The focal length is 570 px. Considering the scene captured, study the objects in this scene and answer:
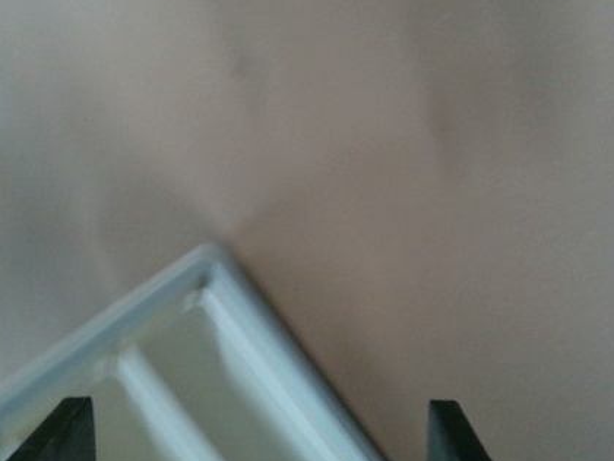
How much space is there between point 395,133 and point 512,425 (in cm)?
15.8

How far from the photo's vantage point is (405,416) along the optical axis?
1.054ft

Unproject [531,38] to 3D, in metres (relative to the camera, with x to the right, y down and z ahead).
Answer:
(0.087, -0.075, 0.219)

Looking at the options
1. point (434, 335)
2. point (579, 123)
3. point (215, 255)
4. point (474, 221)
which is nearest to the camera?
point (579, 123)

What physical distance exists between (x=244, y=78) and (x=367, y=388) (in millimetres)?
186

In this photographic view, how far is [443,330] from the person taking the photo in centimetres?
28.8

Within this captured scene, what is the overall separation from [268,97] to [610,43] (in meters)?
0.15

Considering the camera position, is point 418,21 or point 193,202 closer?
point 418,21

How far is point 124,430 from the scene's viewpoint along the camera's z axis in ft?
0.97

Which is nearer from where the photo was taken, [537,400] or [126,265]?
[537,400]

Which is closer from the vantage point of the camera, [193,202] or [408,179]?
[408,179]

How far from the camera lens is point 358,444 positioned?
1.088 feet

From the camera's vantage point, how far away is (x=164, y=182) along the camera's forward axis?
349 mm

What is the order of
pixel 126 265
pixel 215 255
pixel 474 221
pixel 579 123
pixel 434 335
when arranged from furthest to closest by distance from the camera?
pixel 126 265 → pixel 215 255 → pixel 434 335 → pixel 474 221 → pixel 579 123

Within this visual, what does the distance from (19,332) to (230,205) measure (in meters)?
0.30

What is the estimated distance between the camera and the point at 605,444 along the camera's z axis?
26.7cm

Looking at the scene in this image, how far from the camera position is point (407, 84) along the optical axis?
0.25m

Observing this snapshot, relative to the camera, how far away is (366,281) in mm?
301

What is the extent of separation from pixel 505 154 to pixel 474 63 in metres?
0.04

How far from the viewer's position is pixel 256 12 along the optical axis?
0.27 metres

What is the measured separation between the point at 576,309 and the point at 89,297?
34.1 centimetres

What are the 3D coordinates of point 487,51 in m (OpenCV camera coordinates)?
(0.073, -0.073, 0.229)

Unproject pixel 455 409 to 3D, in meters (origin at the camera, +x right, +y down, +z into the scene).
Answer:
(0.038, 0.045, 0.145)
